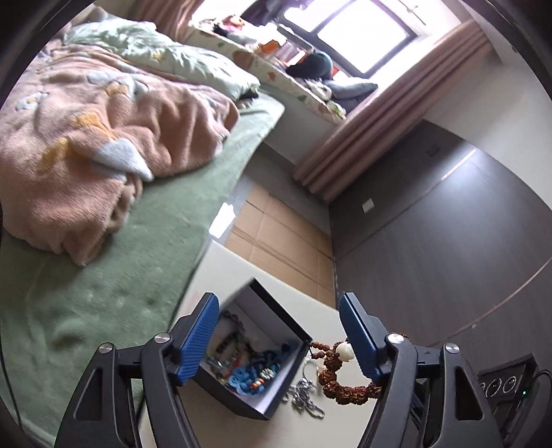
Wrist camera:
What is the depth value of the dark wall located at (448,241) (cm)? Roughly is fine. around 70 cm
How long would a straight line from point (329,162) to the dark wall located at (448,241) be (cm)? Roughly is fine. around 104 cm
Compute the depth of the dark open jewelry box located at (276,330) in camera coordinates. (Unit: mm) around 246 mm
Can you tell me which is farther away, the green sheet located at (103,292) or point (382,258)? point (382,258)
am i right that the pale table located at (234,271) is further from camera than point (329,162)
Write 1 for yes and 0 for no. 0
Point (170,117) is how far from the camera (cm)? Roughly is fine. around 28 cm
